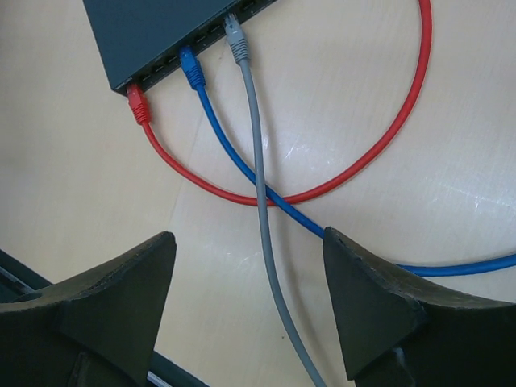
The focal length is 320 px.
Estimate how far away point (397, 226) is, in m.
0.20
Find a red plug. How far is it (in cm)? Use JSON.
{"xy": [139, 104], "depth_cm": 26.7}
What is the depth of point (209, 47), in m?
0.26
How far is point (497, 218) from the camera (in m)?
0.18
